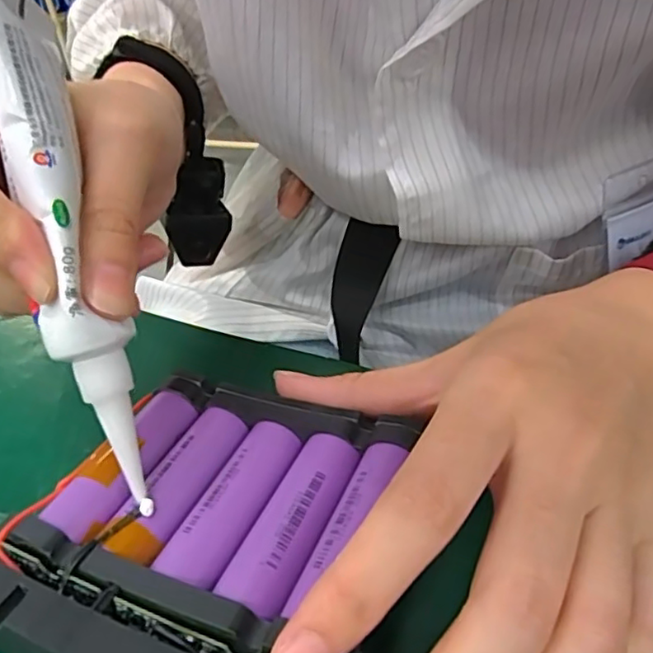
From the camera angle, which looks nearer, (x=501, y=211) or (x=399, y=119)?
(x=399, y=119)

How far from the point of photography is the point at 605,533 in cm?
14.1

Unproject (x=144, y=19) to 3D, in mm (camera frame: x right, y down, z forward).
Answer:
(-95, -161, 312)

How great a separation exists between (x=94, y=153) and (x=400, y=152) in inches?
4.77

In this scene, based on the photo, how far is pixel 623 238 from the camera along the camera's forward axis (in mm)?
267

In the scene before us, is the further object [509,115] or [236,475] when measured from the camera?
[509,115]

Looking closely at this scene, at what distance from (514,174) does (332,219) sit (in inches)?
4.18

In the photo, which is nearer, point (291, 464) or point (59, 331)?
point (59, 331)

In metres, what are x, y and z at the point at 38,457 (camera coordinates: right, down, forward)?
(-0.114, 0.052, 0.244)

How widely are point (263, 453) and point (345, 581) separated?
0.248 ft

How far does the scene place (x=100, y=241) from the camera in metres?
0.177

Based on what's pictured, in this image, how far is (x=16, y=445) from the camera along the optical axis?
9.94 inches

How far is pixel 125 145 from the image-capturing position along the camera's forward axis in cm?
18.8

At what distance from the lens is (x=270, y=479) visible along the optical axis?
19.3 centimetres

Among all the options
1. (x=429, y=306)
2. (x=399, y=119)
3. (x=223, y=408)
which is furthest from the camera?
(x=429, y=306)

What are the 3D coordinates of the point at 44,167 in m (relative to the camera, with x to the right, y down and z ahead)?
(-0.077, -0.043, 0.164)

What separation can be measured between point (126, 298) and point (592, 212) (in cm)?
20.8

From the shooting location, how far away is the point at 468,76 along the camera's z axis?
9.35 inches

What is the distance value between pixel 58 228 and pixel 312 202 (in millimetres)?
203

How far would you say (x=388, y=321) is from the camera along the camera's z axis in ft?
1.134

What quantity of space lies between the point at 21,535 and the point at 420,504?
12.0 centimetres

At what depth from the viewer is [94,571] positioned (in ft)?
0.553

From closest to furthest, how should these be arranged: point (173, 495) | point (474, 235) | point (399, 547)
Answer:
1. point (399, 547)
2. point (173, 495)
3. point (474, 235)
